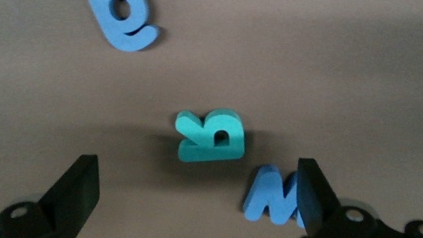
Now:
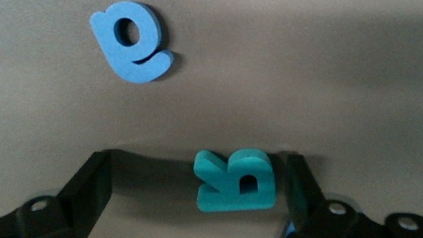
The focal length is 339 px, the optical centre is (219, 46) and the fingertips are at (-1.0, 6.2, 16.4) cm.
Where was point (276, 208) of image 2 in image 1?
[245, 159]
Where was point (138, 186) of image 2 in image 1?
[125, 143]
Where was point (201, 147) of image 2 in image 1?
[182, 108]
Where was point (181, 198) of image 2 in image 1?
[163, 152]
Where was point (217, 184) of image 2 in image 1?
[195, 138]
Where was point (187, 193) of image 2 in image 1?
[169, 147]
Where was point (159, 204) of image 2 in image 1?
[144, 158]
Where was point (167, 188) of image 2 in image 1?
[152, 144]
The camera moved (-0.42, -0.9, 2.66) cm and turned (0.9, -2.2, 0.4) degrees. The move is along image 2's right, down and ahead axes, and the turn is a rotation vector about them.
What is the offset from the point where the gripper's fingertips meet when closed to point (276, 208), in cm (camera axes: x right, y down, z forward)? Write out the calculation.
In image 1: (245, 159)
Lens distortion: small
Corrected for the turn = (245, 159) rotated by (-0.9, 2.2, -0.4) degrees = (259, 165)
Shift in y = 165 - 208 = -43 px
Pixels from centre = 165 - 46 = 119 px
Depth = (focal length * move down - pixels from centre * move ahead) / shift = (339 * (-0.9) - 119 * 2.66) / (-43) = (-305.1 - 316.54) / (-43) = -621.64 / (-43) = 14.5 cm
Right of the camera = (x - centre x) * depth / focal length = (276 - 219) * 14.5 / 339 = 2.4 cm
Down from the camera = (y - centre y) * depth / focal length = (208 - 46) * 14.5 / 339 = 6.9 cm
From the fingertips = (right, down, depth) - fingertips = (2.4, 6.9, 14.5) - (-1.0, 6.2, 16.4) = (3.4, 0.7, -1.9) cm
Between the fingers? maybe
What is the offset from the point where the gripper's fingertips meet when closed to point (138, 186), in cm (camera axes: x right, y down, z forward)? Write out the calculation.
In image 1: (125, 143)
Lens distortion: small
Corrected for the turn = (125, 143) rotated by (-0.9, 2.2, -0.4) degrees = (139, 148)
Shift in y = 148 - 186 = -38 px
Pixels from centre = 148 - 46 = 102 px
Depth = (focal length * move down - pixels from centre * move ahead) / shift = (339 * (-0.9) - 102 * 2.66) / (-38) = (-305.1 - 271.32) / (-38) = -576.42 / (-38) = 15.2 cm
Right of the camera = (x - centre x) * depth / focal length = (138 - 219) * 15.2 / 339 = -3.6 cm
Down from the camera = (y - centre y) * depth / focal length = (186 - 46) * 15.2 / 339 = 6.3 cm
From the fingertips = (right, down, depth) - fingertips = (-3.6, 6.3, 15.2) - (-1.0, 6.2, 16.4) = (-2.6, 0.1, -1.2) cm
Between the fingers? maybe
